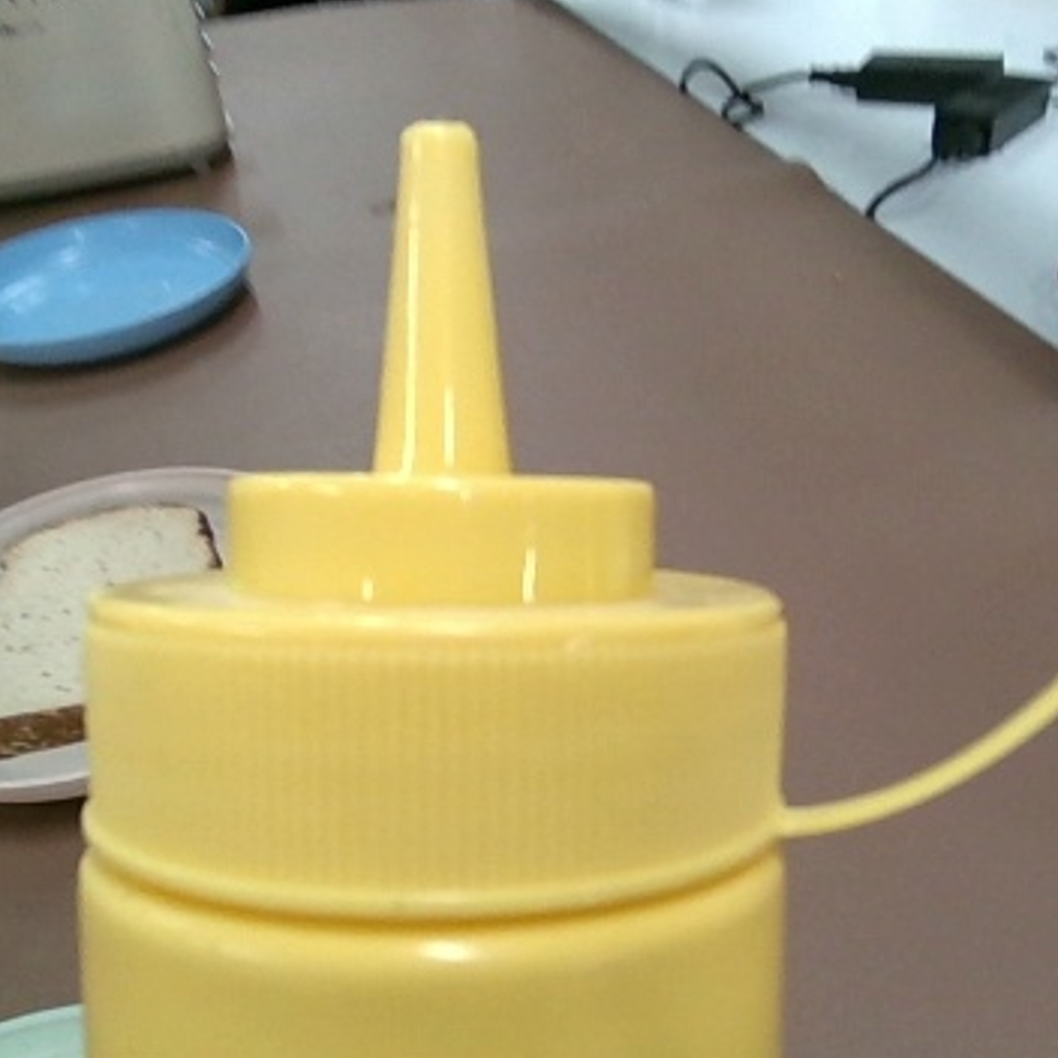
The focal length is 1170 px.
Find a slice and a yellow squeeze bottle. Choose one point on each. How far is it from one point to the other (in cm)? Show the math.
Slice: pixel (16, 689), depth ≈ 43.6 cm
Yellow squeeze bottle: pixel (431, 879), depth ≈ 7.3 cm
Offset in the image plane ≈ 19.5 cm
Depth offset = 43.6 - 7.3 = 36.3 cm
Distance = √(offset in the image plane² + depth offset²) = √(19.5² + 36.3²) = 41.2 cm
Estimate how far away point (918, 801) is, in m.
0.370
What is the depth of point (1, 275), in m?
0.757
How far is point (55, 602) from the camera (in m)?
0.476
